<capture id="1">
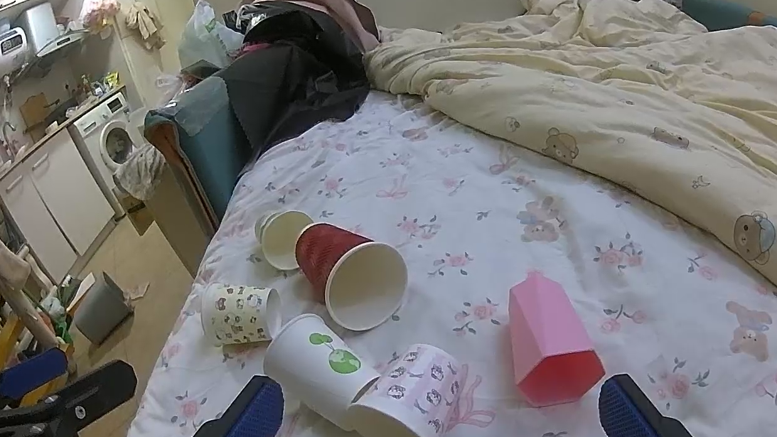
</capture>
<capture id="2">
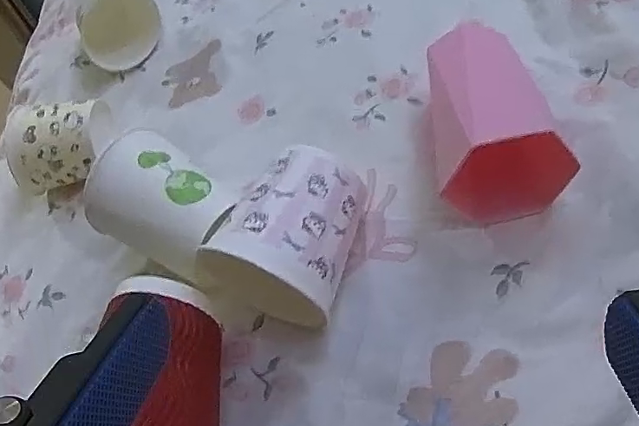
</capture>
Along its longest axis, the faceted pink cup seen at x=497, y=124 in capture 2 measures 10.7 centimeters.
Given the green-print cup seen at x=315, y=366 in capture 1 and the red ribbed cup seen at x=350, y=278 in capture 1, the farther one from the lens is the red ribbed cup.
